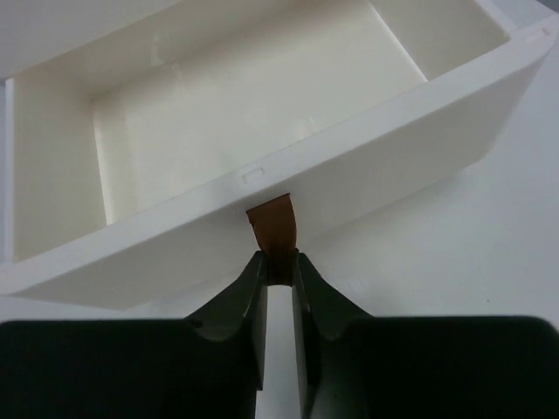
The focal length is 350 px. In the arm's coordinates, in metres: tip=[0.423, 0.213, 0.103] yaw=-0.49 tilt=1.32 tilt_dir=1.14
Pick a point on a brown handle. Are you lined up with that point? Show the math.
Brown handle: at (272, 223)
Spot straight below the gripper: (279, 263)
Error right in the image ≈ 0.001 m
Error up in the image ≈ 0.014 m
Image right, in the arm's axes = (cos(yaw), sin(yaw)) = (cos(-0.49), sin(-0.49)) = (0.882, -0.471)
Image up, in the arm's axes = (-sin(yaw), cos(yaw)) = (0.471, 0.882)
Move = error right * image right + error up * image up = 0.001 * (0.882, -0.471) + 0.014 * (0.471, 0.882) = (0.007, 0.012) m
New position = tip + move = (0.423, 0.213) + (0.007, 0.012) = (0.430, 0.225) m
Length of the move = sqrt(0.007^2 + 0.012^2) = 0.014 m
Lined up (within 0.02 m)? 0.014 < 0.02, so yes
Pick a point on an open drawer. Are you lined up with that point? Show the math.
Open drawer: at (367, 148)
Spot straight below the gripper: (279, 263)
Error right in the image ≈ 0.041 m
Error up in the image ≈ 0.038 m
Image right, in the arm's axes = (cos(yaw), sin(yaw)) = (cos(-0.49), sin(-0.49)) = (0.882, -0.471)
Image up, in the arm's axes = (-sin(yaw), cos(yaw)) = (0.471, 0.882)
Move = error right * image right + error up * image up = 0.041 * (0.882, -0.471) + 0.038 * (0.471, 0.882) = (0.054, 0.014) m
New position = tip + move = (0.423, 0.213) + (0.054, 0.014) = (0.477, 0.227) m
Length of the move = sqrt(0.054^2 + 0.014^2) = 0.056 m
Lined up (within 0.02 m)? 0.056 >= 0.02, so no
